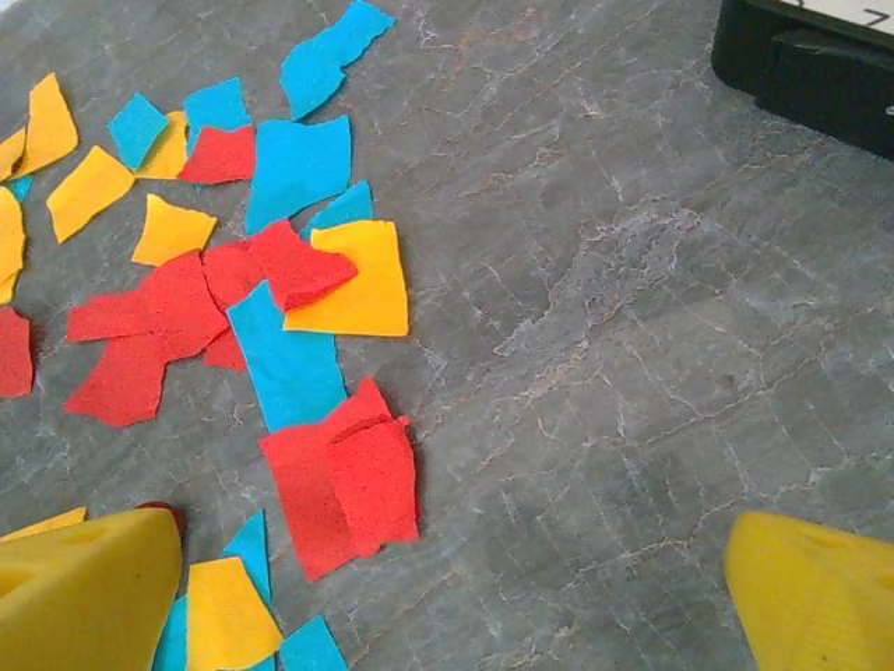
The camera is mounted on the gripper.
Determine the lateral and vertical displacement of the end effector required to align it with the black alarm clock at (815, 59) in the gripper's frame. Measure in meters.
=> Right 0.12 m / up 0.07 m
